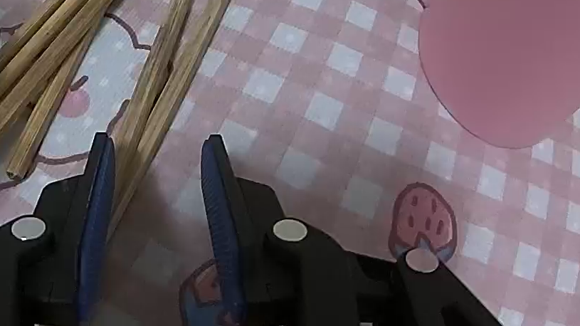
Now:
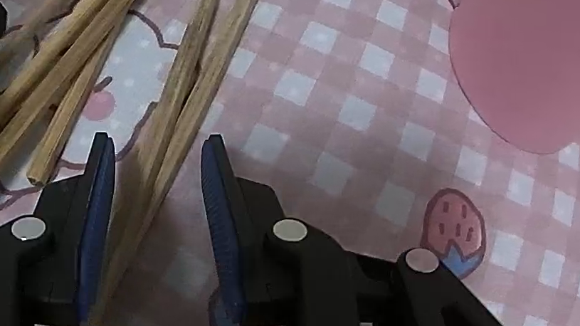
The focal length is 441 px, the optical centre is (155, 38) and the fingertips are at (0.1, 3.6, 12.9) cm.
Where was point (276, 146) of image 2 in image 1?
[245, 141]
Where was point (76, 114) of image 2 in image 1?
[53, 111]
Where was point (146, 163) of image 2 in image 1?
[120, 158]
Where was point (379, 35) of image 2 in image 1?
[347, 35]
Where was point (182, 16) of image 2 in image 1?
[155, 18]
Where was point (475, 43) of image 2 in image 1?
[445, 41]
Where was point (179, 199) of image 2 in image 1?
[151, 193]
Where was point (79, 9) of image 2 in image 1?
[57, 13]
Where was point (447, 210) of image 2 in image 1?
[416, 203]
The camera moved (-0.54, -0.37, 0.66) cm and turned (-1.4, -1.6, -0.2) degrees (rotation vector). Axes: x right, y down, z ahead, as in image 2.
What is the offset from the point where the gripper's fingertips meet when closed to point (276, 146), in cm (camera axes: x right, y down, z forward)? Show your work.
In image 1: (245, 141)
Lens distortion: too large to triangulate
Depth by eye ~ 13.6 cm
Right of the camera ~ 3.9 cm
Down from the camera ~ 3.5 cm
From the fingertips = (right, down, depth) - fingertips = (3.9, 3.5, 13.6) - (0.1, 3.6, 12.9) = (3.8, -0.1, 0.7) cm
Is that point where the fingertips would close? maybe
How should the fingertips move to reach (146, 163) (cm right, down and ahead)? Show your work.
In image 1: (120, 158)
Lens distortion: small
With the camera's turn undone = (120, 158) rotated by (1.4, 1.6, 0.2) degrees = (132, 146)
Disparity in y = 146 - 163 = -17 px
Pixels from centre = 146 - 38 = 108 px
Depth = (focal length * move down - pixels from centre * move ahead) / disparity = (441 * (-0.37) - 108 * 0.66) / (-17) = (-163.17 - 71.28) / (-17) = -234.45 / (-17) = 13.8 cm
Right of the camera = (x - centre x) * depth / focal length = (146 - 155) * 13.8 / 441 = -0.3 cm
Down from the camera = (y - centre y) * depth / focal length = (163 - 38) * 13.8 / 441 = 3.9 cm
From the fingertips = (right, down, depth) - fingertips = (-0.3, 3.9, 13.8) - (0.1, 3.6, 12.9) = (-0.4, 0.3, 0.9) cm
Is that point where the fingertips would close? maybe
